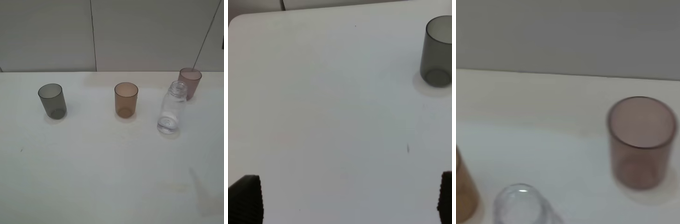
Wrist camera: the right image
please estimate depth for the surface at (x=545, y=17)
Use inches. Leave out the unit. 21.1
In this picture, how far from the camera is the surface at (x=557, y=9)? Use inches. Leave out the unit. 20.6
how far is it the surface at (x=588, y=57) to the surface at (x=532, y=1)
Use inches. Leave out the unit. 4.7
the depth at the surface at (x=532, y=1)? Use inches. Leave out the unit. 20.4
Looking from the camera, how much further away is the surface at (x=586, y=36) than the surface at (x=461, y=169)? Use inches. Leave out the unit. 6.1
